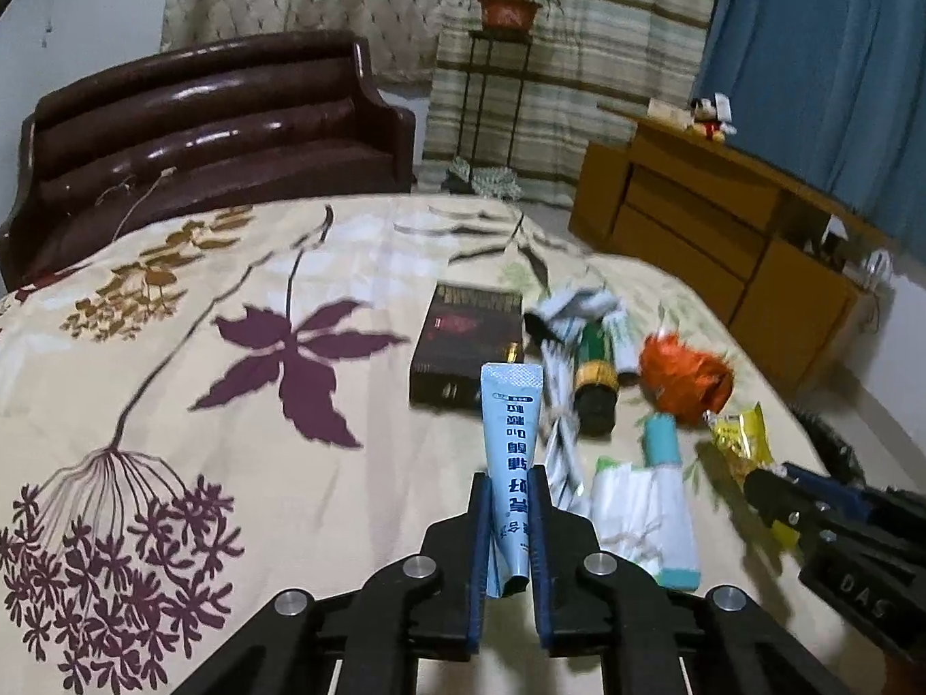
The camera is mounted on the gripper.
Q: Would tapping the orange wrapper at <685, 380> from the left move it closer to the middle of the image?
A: no
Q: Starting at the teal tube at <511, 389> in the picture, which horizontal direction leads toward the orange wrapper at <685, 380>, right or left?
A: right
